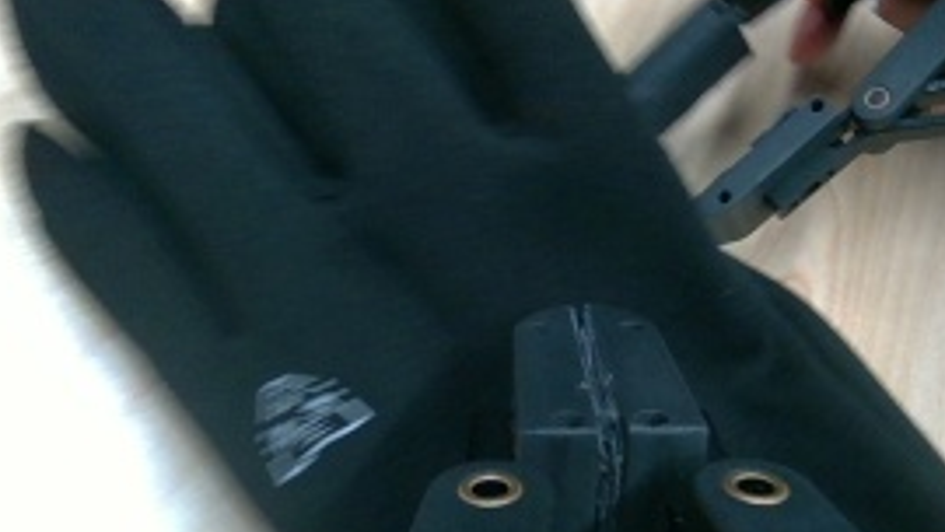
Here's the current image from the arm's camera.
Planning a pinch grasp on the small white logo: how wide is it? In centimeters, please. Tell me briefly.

Looks like 1.8 centimetres.

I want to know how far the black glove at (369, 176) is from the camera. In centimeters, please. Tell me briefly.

Close to 16.3 centimetres.

